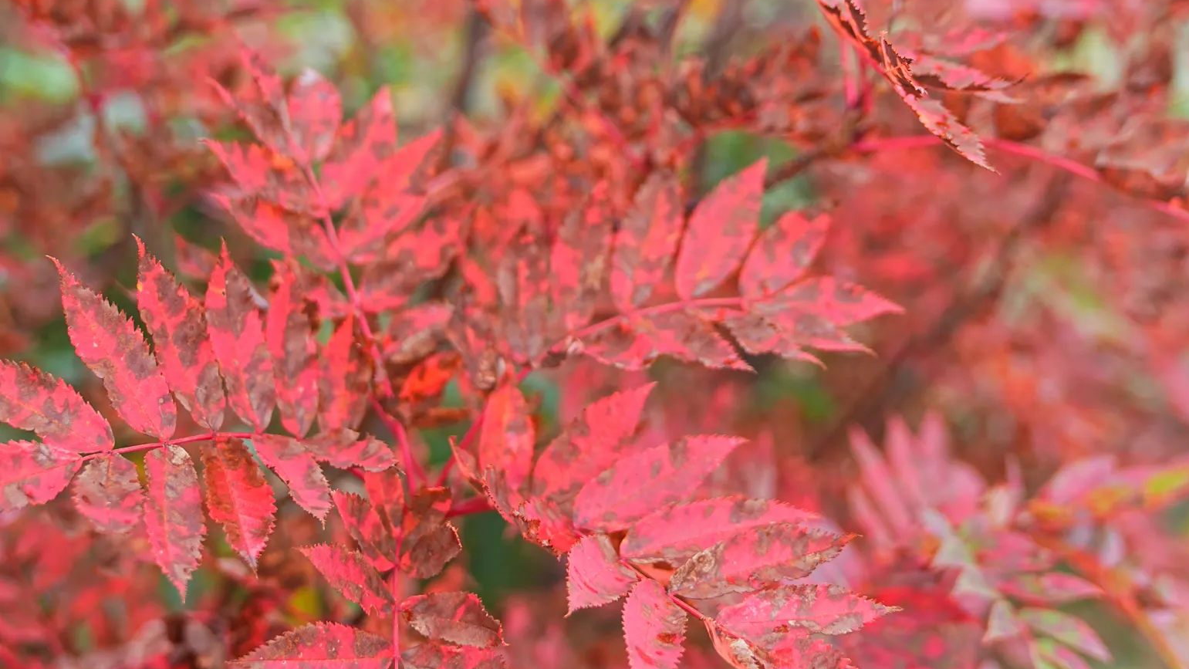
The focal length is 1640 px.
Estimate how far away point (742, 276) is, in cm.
42.7
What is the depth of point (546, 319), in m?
0.413
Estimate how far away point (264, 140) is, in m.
0.440
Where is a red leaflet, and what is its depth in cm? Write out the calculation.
Location: (117, 359)
Edge pixels: (55, 261), (171, 438)
Size in the image = √((171 - 55)² + (438 - 261)²) = 212 px
Actual size ≈ 4.7 cm
Depth = focal length · actual size / size in the image = 1640 · 4.7 / 212 = 36.4 cm
